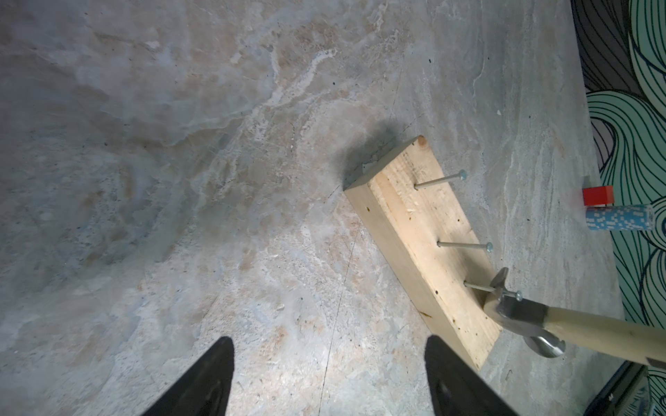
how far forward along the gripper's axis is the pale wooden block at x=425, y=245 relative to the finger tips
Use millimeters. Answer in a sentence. For the fingertips to be even with the pale wooden block at x=425, y=245, the arm must advance 107 mm.
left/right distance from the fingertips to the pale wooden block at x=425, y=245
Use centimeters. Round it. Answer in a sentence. The arm's lateral step to align the jaws with the pale wooden block at x=425, y=245 is 8 cm right.
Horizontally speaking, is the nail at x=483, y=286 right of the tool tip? Yes.
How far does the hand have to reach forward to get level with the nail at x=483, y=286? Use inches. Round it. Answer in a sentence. For the fingertips to be even with the nail at x=483, y=286, the arm must advance 4 in.
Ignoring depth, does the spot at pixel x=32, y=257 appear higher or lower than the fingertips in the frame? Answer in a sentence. The spot at pixel x=32, y=257 is higher in the frame.
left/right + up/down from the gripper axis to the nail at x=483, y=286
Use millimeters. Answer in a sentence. To line the gripper up with the nail at x=483, y=286 in its own frame, it should move 141 mm right and 65 mm down.
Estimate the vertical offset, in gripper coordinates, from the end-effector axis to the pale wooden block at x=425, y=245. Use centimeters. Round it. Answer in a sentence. For the arm to point straight at the pale wooden block at x=425, y=245, its up/down shift in the gripper's own frame is 3 cm down.
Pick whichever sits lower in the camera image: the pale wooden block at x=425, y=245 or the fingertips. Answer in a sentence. In the camera image, the fingertips appear lower than the pale wooden block at x=425, y=245.
